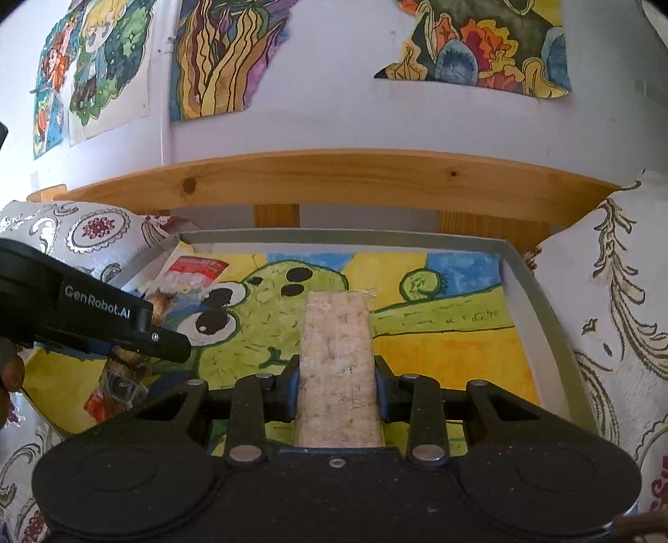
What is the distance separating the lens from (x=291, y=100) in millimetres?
326

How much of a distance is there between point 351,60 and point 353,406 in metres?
0.358

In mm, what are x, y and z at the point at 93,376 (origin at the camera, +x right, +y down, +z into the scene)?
(-190, 69, 180)

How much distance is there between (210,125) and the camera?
0.356 metres

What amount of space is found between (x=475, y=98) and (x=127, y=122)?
513mm

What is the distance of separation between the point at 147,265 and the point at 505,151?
41.7 centimetres

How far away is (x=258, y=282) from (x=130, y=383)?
151 millimetres

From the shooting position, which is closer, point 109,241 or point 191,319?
point 191,319

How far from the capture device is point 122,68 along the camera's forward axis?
0.332 m

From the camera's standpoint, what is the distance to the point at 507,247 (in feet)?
0.793

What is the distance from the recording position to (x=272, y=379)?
0.101 meters

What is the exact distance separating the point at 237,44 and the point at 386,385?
43.1 cm

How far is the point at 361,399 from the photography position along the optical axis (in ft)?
0.361

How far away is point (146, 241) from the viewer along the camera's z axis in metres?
0.301

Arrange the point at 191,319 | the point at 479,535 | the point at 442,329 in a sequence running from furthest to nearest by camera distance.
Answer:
the point at 191,319 > the point at 442,329 > the point at 479,535

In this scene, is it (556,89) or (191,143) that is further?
(191,143)

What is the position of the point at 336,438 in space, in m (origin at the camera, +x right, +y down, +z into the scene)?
(0.000, 0.050, 0.096)

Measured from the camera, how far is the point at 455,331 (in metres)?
0.206

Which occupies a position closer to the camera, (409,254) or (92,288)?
(92,288)

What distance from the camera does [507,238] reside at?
10.49 inches

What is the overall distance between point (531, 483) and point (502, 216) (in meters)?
0.271

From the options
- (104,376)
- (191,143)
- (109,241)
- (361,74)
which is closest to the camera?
(104,376)

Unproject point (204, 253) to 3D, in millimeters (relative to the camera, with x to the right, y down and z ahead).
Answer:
(-148, -38, 325)
